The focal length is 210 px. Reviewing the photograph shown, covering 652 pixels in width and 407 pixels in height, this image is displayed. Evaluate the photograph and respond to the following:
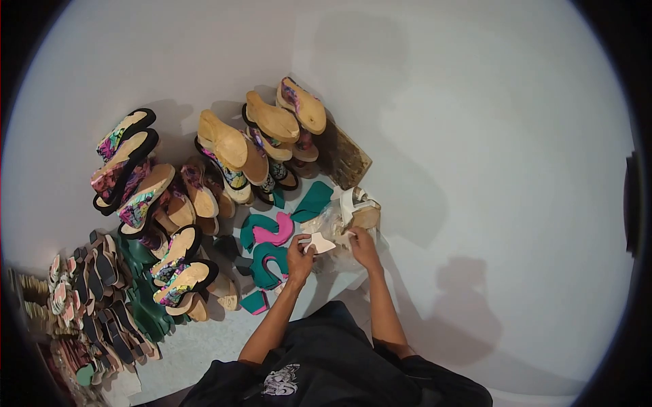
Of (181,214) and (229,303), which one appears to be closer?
(181,214)

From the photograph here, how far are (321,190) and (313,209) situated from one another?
0.100m

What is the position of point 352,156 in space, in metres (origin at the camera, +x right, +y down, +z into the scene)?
(0.103, -0.152, 0.651)

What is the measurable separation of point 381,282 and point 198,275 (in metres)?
0.462

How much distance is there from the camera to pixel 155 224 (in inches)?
20.52

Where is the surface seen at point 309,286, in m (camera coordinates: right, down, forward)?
(-0.036, 0.288, 0.695)

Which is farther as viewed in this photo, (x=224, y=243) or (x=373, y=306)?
(x=224, y=243)

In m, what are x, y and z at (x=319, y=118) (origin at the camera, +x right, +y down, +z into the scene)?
(-0.001, -0.245, 0.560)

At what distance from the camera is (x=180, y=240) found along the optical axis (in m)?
0.469

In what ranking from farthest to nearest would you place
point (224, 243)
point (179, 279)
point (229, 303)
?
point (224, 243), point (229, 303), point (179, 279)

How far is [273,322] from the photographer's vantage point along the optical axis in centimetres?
40.2

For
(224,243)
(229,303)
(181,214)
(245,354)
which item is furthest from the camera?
(224,243)

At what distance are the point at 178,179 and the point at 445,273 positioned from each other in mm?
901

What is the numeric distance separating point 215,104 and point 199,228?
1.480 feet

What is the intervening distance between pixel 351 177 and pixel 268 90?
42.6cm

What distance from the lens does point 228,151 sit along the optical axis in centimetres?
46.3

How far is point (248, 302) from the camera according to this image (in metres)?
0.623

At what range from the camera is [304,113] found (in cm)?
55.5

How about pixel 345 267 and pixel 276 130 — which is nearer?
pixel 276 130

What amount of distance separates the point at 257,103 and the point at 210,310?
0.700 metres

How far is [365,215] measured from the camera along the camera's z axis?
71.2cm

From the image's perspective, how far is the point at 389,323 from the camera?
426 millimetres

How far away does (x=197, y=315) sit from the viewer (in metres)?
0.501
